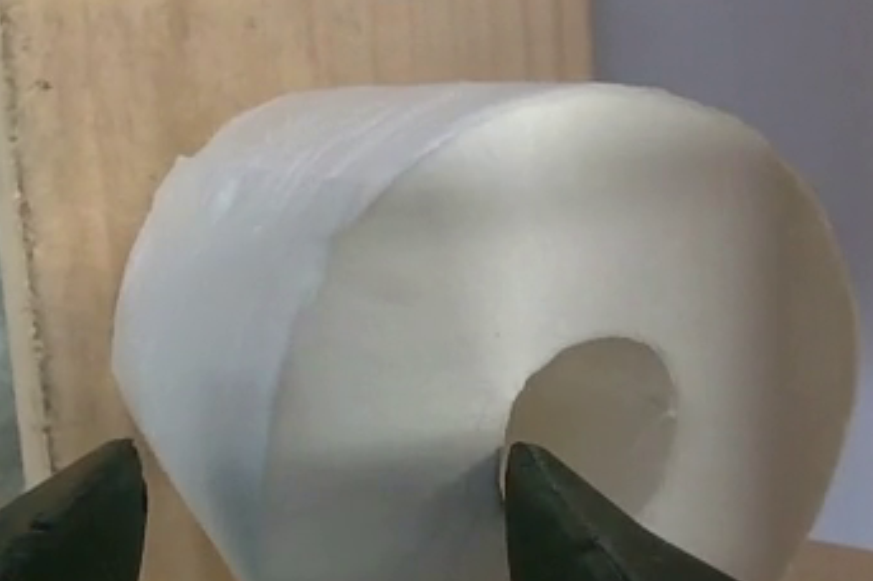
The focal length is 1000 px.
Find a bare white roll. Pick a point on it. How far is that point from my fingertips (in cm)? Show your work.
Where the fingertips would meet: at (320, 468), depth: about 14.9 cm
Bare white roll: at (369, 262), depth: about 14.1 cm
Ahead = object depth - fingertip depth = 14.1 - 14.9 = -0.8 cm
Right of the fingertips: about 0.7 cm
Down from the fingertips: about -3.0 cm
Total distance = sqrt(ahead^2 + right^2 + down^2) = sqrt((-0.8)^2 + 0.7^2 + (-3.0)^2) = 3.2 cm
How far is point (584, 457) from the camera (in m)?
0.177
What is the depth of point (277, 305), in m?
0.147
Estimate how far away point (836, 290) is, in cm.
18.0
